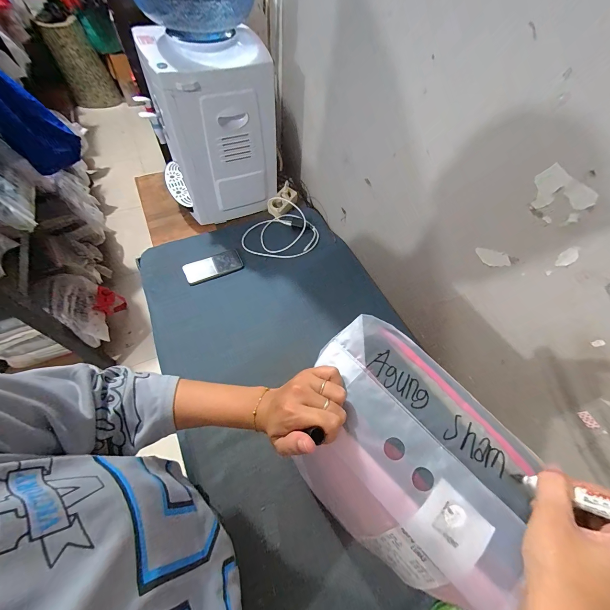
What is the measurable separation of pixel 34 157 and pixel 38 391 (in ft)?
4.053

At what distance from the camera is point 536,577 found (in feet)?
0.630

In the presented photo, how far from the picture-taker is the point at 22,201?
96.7cm

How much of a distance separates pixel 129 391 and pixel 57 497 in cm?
13.5

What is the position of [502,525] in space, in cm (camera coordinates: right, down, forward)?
(17.1, 19.2, 24.3)

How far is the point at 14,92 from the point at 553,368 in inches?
62.89

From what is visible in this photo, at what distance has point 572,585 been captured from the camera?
184mm

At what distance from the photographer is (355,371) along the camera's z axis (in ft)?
0.980

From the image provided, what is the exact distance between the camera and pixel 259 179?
0.893 m

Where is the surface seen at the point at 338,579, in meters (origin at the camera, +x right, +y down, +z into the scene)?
(0.058, 0.470, 0.481)

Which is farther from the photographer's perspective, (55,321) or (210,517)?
(55,321)

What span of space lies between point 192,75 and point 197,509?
791mm

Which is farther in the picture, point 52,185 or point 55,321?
point 52,185

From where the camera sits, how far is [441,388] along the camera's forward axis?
30.6cm

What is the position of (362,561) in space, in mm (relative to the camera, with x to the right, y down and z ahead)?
(102, 453, 495)

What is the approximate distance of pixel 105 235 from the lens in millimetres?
1598

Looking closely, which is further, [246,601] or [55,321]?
[55,321]

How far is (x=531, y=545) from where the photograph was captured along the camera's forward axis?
0.203m

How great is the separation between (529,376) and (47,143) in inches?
62.96

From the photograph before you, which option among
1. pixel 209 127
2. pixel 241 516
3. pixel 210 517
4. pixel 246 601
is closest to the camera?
pixel 210 517

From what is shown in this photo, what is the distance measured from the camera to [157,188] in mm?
1048

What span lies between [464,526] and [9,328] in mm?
1522

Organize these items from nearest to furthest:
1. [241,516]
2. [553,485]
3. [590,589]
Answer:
[590,589]
[553,485]
[241,516]
